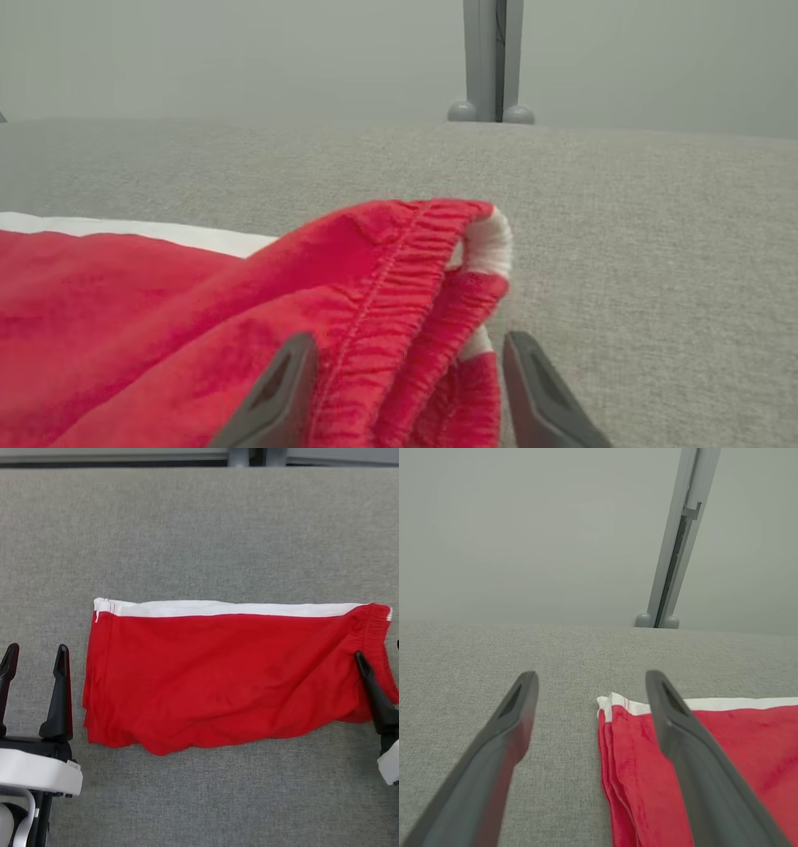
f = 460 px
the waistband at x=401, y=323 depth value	4 inches.
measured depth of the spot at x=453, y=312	5 inches.
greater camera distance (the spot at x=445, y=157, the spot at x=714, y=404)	The spot at x=445, y=157.
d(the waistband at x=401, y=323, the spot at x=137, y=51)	33 inches.
